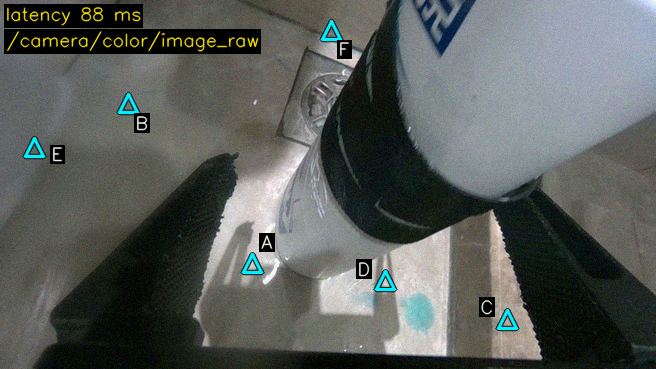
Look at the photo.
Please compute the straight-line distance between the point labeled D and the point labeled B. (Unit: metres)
0.240 m
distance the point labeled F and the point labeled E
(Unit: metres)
0.255 m
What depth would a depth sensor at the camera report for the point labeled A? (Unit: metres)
0.234 m
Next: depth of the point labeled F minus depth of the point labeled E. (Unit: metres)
0.108 m
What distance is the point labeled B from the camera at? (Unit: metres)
0.248 m
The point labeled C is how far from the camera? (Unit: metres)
0.230 m
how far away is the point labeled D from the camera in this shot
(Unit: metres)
0.261 m
